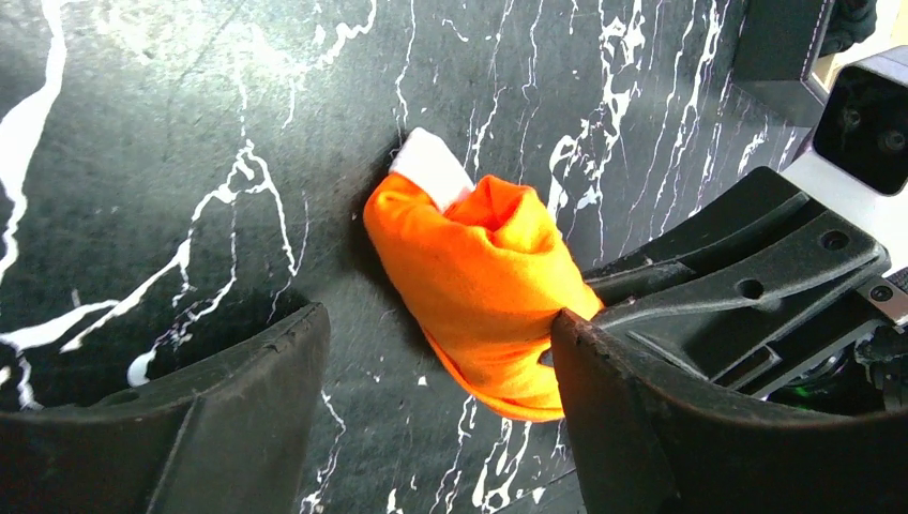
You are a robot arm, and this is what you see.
gap fingertips the garment at pixel 481,268 = 0.02m.
